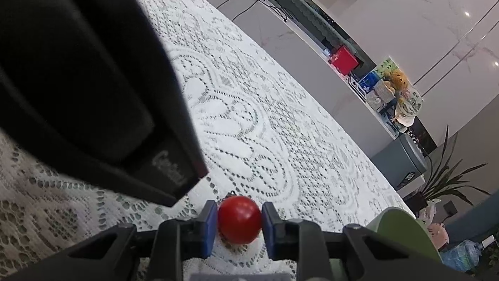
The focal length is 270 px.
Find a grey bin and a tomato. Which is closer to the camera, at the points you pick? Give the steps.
Grey bin: pixel (402, 162), depth: about 120.8 cm
Tomato: pixel (239, 220), depth: about 14.1 cm
Compare the depths: 14.1 < 120.8
Closer: tomato
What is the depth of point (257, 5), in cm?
133.6
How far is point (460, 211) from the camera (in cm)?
166.2
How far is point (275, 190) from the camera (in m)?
0.229
